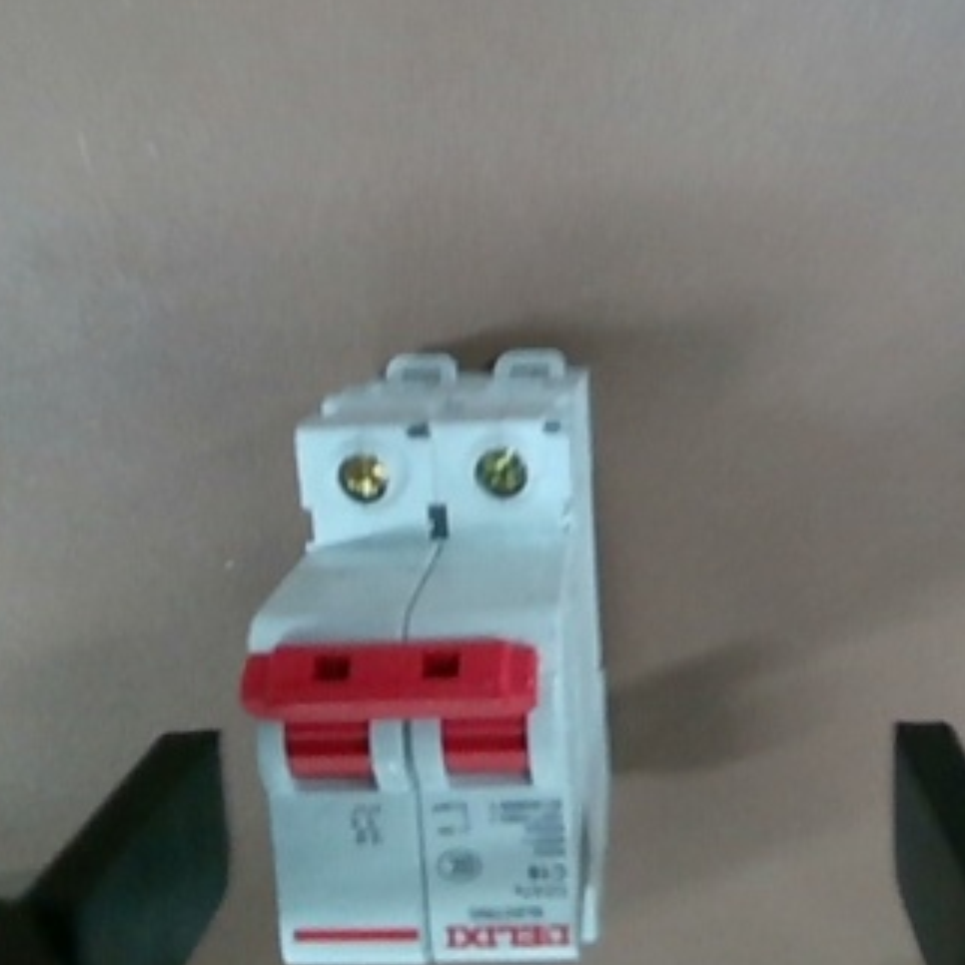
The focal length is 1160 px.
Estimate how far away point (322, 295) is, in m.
0.189
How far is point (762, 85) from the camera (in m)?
0.182
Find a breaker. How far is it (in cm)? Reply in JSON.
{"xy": [427, 654], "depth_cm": 12.7}
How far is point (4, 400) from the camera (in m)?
0.194
